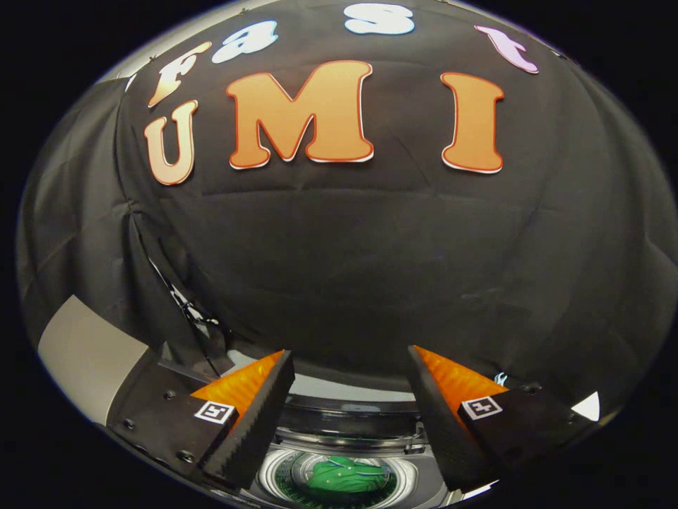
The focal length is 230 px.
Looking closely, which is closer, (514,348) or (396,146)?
(396,146)

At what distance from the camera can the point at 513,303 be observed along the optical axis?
0.572 meters

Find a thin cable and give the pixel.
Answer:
[191, 312]

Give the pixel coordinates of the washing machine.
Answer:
(343,417)

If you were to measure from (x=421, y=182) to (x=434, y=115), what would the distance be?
19.8cm

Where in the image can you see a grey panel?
[85, 353]

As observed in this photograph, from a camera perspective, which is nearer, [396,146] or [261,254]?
[396,146]

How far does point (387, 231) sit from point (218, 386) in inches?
20.26

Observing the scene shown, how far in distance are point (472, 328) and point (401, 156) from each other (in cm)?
66.2

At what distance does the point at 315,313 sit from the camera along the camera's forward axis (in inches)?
28.52

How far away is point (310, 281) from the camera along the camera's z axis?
0.658 metres

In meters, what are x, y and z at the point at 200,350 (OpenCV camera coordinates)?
(-0.689, 0.537, 0.868)

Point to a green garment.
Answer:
(347, 475)

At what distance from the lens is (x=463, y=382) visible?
0.284ft

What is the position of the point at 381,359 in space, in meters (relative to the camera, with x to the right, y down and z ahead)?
(0.162, 0.469, 0.788)

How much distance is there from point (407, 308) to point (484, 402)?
614 mm

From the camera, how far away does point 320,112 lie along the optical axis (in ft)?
1.386

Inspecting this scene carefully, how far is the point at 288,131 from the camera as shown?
0.453 meters

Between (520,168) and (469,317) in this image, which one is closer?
(520,168)

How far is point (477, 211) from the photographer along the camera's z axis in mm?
482

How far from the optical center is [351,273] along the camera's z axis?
2.031 ft
